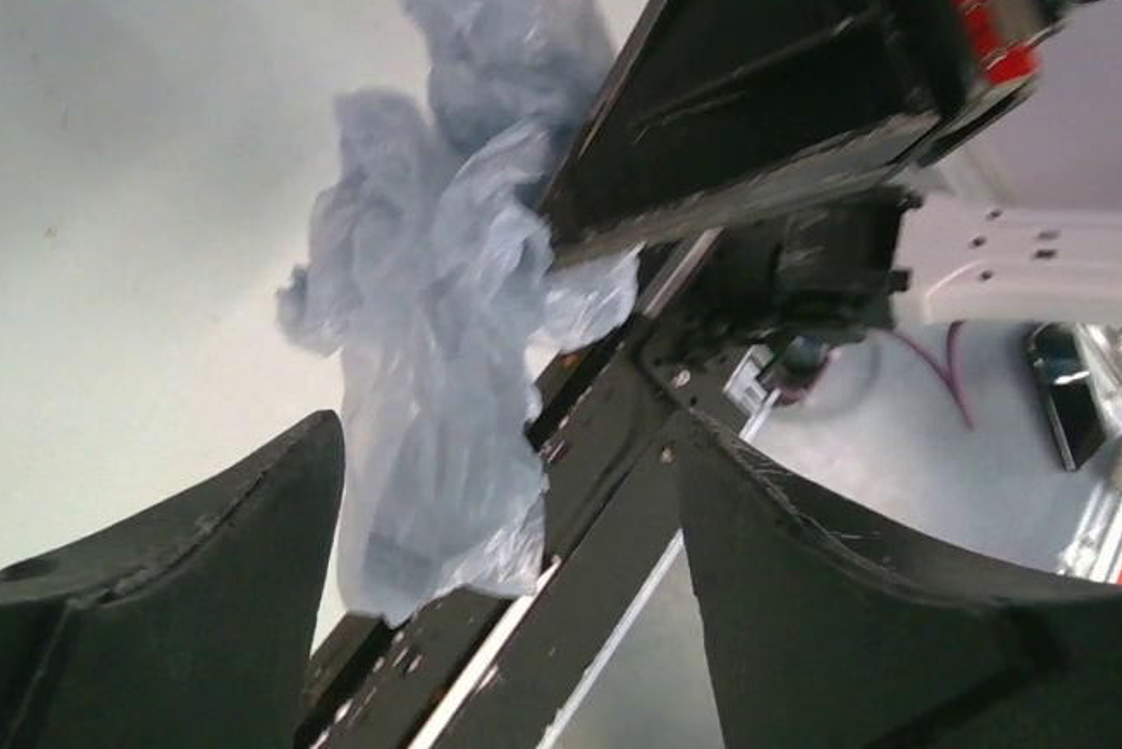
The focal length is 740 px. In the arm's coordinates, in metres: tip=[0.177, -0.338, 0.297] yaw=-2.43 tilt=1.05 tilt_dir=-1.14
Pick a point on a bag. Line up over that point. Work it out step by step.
Bag: pixel (444, 353)
Spot straight below the gripper: (507, 426)
Error right in the picture ≈ -0.012 m
Error up in the picture ≈ 0.014 m
Picture right, in the arm's axes = (cos(yaw), sin(yaw)) = (cos(-2.43), sin(-2.43)) = (-0.757, -0.653)
Picture up, in the arm's axes = (-sin(yaw), cos(yaw)) = (0.653, -0.757)
Move = error right * picture right + error up * picture up = -0.012 * (-0.757, -0.653) + 0.014 * (0.653, -0.757) = (0.018, -0.003) m
Goal = tip + move = (0.177, -0.338) + (0.018, -0.003) = (0.195, -0.341) m
Distance to move = sqrt(0.018^2 + (-0.003)^2) = 0.018 m
Already lined up (within 0.02 m)? 0.018 < 0.02, so yes
